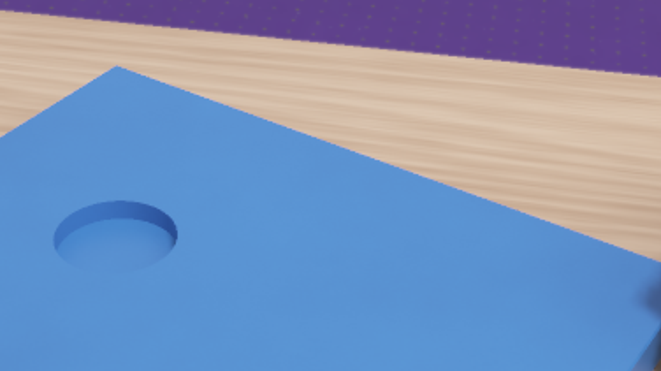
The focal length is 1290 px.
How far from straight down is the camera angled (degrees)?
around 56 deg
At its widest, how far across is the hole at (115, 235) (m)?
around 0.03m
